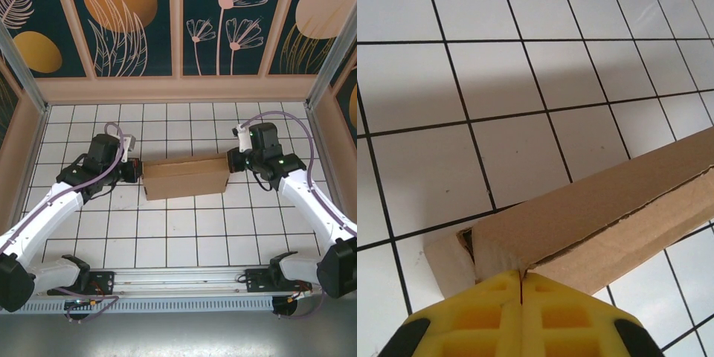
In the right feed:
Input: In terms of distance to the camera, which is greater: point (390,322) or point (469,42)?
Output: Point (469,42).
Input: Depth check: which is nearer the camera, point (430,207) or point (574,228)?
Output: Point (574,228).
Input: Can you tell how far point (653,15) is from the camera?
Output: 510 millimetres.
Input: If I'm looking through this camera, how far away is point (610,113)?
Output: 403 millimetres.
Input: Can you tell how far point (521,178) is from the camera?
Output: 319 millimetres.
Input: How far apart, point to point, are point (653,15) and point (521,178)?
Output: 399 millimetres.
